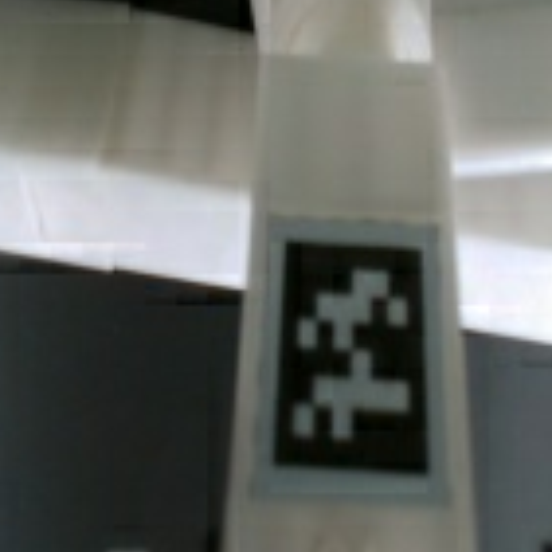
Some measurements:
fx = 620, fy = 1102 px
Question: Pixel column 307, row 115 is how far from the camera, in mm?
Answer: It's about 89 mm away.

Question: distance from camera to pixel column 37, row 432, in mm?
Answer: About 261 mm.

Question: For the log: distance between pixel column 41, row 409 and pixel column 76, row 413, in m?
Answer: About 0.014 m.

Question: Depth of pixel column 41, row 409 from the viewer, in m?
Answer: Pixel column 41, row 409 sits about 0.252 m away.

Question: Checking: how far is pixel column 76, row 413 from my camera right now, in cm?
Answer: I'd estimate 25.1 cm.

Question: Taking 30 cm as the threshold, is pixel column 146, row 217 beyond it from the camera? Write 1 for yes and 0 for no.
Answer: 0

